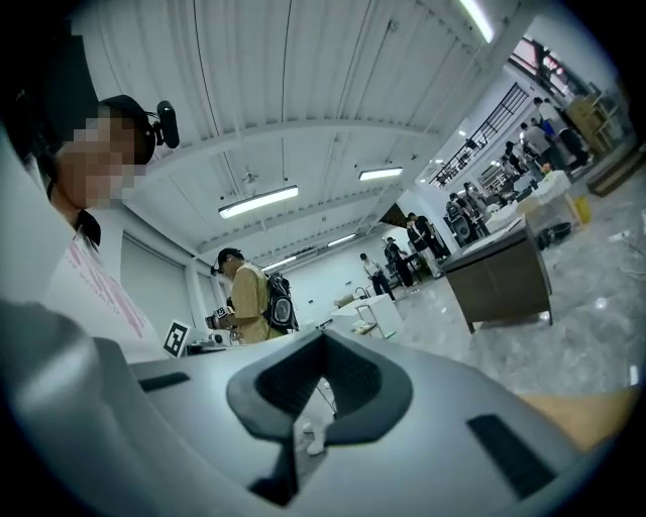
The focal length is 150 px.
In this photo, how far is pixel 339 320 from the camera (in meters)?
2.32

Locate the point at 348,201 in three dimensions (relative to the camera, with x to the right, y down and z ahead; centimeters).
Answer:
(49.3, -108.5, 303.3)

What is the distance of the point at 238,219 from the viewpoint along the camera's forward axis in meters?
2.18

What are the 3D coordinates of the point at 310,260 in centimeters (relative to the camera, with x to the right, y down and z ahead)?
(-36.1, 14.8, 380.5)

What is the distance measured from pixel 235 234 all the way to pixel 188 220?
0.81 m

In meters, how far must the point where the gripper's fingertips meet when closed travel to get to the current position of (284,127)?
1.78

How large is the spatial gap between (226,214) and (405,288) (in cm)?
397.9

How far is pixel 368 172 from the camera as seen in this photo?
7.181 feet

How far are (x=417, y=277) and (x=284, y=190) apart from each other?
3.50 meters

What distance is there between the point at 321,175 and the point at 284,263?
224.0 cm

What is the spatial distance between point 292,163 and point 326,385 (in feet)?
8.69

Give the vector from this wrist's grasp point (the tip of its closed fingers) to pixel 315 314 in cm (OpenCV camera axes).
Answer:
(-22.2, 143.2, 349.4)

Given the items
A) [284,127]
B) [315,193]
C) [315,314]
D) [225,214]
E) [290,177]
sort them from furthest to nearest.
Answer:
[315,314] > [315,193] > [290,177] > [225,214] > [284,127]

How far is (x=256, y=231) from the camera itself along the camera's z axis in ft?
8.10

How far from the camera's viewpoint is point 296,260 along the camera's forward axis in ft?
12.32

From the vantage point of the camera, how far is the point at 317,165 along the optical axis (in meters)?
1.99

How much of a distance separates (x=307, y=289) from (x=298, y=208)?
1948mm

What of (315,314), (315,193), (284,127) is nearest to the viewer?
(284,127)

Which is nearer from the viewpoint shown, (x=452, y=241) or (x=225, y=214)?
(x=225, y=214)

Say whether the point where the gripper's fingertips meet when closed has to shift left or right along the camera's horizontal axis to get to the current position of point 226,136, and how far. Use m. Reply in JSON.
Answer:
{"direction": "left", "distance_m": 0.884}

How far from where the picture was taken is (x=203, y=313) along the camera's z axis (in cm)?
184.3

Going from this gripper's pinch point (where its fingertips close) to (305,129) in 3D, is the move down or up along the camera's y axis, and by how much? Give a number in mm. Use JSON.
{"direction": "up", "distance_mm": 1350}

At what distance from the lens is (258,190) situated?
1.94 metres

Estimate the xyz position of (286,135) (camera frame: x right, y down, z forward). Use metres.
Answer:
(-0.394, -1.207, 1.307)

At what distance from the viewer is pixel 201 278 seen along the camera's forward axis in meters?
2.33

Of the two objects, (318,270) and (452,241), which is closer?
(452,241)

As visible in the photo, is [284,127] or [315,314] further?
[315,314]
